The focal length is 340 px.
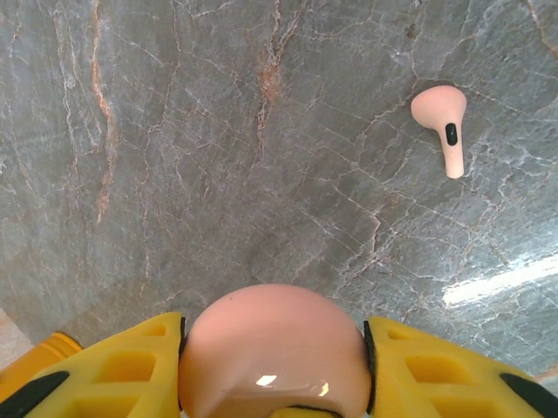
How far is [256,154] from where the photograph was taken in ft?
0.53

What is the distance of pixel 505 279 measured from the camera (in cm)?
13.3

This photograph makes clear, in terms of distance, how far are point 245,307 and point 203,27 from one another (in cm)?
12.5

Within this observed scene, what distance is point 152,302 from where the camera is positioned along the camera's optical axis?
0.27 meters

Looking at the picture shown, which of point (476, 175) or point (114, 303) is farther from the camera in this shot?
point (114, 303)

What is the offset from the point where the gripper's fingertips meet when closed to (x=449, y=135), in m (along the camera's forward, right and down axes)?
(0.014, 0.052, -0.058)

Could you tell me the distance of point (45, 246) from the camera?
1.045 ft

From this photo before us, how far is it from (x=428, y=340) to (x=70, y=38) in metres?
0.22

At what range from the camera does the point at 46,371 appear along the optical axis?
6.3cm

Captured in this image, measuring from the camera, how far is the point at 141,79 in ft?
0.58

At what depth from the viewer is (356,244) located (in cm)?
15.8

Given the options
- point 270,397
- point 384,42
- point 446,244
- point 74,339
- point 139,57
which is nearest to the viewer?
point 270,397

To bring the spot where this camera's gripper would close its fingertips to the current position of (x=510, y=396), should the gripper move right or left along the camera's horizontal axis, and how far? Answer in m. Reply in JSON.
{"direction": "right", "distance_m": 0.038}

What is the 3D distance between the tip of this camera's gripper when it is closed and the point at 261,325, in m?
0.02

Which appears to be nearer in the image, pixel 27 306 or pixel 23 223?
pixel 23 223

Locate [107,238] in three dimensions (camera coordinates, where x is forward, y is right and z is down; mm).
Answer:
(259, -133, 24)

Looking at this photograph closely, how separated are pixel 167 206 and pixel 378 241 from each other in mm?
128

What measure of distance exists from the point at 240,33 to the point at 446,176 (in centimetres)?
10.0

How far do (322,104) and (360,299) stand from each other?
96 mm

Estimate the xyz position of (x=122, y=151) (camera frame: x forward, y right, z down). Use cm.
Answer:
(20.7, -9.8, -3.4)

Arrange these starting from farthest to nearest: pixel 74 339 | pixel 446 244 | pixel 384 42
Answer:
pixel 74 339
pixel 446 244
pixel 384 42

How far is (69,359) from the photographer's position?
0.219 ft

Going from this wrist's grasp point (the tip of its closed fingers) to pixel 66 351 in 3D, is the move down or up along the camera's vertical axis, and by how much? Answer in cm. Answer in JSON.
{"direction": "down", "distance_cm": 12.8}

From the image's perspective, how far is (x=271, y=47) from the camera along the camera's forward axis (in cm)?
13.7

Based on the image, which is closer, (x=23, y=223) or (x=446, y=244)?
(x=446, y=244)

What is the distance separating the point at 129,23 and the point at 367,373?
0.18 metres

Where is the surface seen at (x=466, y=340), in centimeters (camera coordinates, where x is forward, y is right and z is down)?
(15.2, 8.3, 6.1)
